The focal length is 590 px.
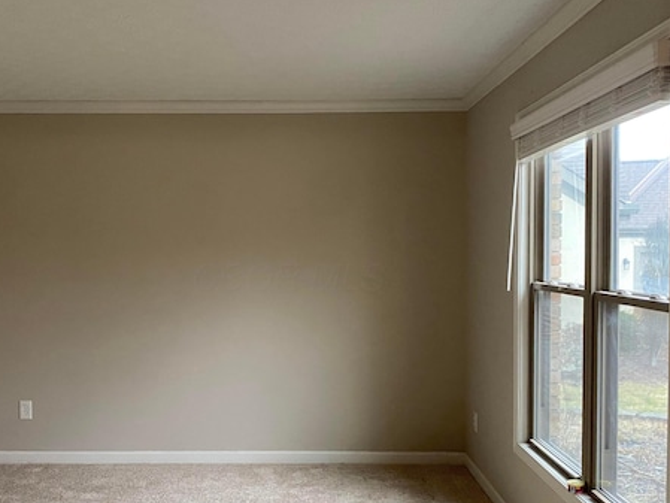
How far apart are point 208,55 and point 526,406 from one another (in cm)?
244

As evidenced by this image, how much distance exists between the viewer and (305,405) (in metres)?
4.08

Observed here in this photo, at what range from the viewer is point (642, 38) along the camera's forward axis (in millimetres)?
1991

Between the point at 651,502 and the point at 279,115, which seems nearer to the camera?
the point at 651,502

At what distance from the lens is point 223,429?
4040mm

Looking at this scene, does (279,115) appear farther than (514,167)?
Yes

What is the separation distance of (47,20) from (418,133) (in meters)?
2.45

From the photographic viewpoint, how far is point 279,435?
13.4 feet

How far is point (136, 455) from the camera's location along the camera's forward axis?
3.98 m

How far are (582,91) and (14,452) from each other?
408 cm

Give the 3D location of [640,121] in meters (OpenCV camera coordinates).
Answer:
(1.04, -0.44, 2.14)

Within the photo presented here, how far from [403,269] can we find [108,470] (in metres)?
2.44

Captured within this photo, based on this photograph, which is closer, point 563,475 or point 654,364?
point 654,364

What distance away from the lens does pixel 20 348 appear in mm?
3950

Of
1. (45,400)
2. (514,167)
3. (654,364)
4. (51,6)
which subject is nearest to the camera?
(654,364)

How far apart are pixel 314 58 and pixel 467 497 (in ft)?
8.75

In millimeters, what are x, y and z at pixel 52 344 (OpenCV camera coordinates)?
(-1971, 646, 3966)

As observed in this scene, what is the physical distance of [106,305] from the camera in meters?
4.00

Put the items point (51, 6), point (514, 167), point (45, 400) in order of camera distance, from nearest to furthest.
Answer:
point (51, 6), point (514, 167), point (45, 400)

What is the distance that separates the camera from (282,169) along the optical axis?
13.4 feet

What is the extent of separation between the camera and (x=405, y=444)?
4.12 metres

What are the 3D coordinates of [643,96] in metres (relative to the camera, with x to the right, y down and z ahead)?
(0.95, -0.48, 1.94)

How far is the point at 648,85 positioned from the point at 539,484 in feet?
6.00
